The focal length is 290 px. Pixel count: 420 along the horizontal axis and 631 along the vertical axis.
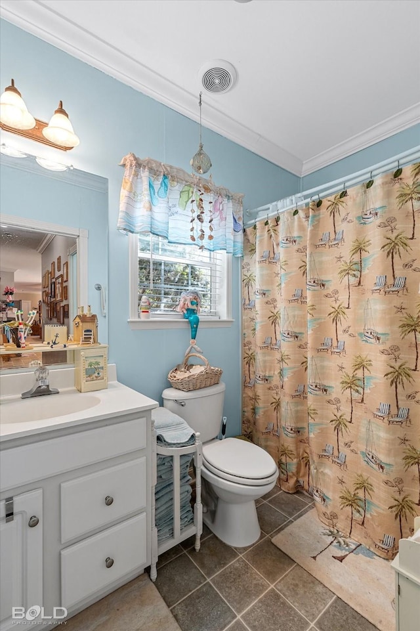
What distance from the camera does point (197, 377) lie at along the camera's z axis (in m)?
1.76

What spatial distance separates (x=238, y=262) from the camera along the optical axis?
2279 millimetres

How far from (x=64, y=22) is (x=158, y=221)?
99cm

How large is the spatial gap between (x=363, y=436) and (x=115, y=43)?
246 centimetres

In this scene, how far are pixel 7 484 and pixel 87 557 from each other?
445 millimetres

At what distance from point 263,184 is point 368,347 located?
1612mm

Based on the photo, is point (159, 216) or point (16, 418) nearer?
point (16, 418)

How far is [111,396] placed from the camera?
132cm

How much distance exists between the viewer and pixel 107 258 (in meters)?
1.60

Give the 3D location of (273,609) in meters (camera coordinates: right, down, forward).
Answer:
(0.26, 1.21, 1.17)

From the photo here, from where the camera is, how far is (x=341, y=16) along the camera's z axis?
136 centimetres

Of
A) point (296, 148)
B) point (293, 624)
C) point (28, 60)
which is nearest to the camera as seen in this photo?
point (293, 624)

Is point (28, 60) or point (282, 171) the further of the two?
point (282, 171)

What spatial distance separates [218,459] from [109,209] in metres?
1.51

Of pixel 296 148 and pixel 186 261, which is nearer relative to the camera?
pixel 186 261

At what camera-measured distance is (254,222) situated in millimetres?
2188

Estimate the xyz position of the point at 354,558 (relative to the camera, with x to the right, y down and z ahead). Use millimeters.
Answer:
(716, 1207, 1417)

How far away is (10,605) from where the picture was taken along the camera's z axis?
0.94 meters

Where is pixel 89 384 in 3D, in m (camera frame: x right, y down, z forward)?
(-0.59, 0.34, 1.41)

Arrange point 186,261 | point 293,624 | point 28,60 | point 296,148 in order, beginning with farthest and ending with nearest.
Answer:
point 296,148 → point 186,261 → point 28,60 → point 293,624

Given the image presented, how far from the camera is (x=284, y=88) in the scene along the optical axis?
1.79 m

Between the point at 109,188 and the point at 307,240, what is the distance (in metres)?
1.22

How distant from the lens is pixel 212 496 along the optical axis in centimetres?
166
